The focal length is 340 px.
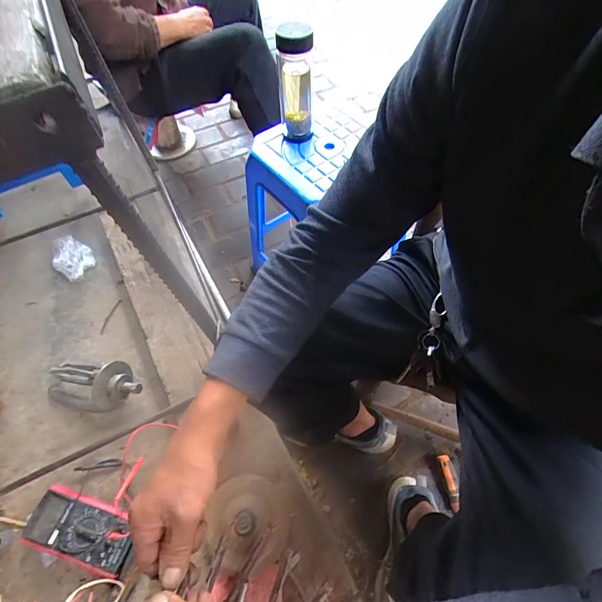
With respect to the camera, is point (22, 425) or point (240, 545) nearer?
point (240, 545)

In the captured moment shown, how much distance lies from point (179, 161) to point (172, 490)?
1.397m

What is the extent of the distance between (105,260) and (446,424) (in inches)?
39.47

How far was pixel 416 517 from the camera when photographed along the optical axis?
640 mm

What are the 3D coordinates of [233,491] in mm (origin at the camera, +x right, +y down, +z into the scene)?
(-120, 341, 610)

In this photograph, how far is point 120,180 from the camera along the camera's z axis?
1.095 m

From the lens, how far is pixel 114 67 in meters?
1.075

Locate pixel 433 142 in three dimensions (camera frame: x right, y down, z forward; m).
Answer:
(0.100, -0.118, 0.255)

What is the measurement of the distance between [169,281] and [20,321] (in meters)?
0.750

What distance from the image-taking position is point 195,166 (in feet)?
4.715

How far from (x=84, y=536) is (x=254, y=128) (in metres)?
1.416

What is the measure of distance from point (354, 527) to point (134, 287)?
2.422 ft

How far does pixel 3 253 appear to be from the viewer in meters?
0.949

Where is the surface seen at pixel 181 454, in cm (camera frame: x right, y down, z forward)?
(-10.8, 13.8, 30.7)

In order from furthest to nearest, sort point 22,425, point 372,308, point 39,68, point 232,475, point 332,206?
point 22,425 > point 232,475 > point 372,308 > point 332,206 > point 39,68

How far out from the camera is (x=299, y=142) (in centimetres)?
71.0

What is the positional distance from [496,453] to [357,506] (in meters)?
0.475

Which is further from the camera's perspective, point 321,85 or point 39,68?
point 321,85

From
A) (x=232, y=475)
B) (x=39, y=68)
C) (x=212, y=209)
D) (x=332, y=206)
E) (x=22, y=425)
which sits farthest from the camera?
(x=212, y=209)

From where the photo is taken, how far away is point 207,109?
1490 mm

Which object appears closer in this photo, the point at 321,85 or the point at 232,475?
the point at 232,475

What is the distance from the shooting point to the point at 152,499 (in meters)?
0.295

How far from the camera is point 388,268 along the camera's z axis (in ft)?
1.754
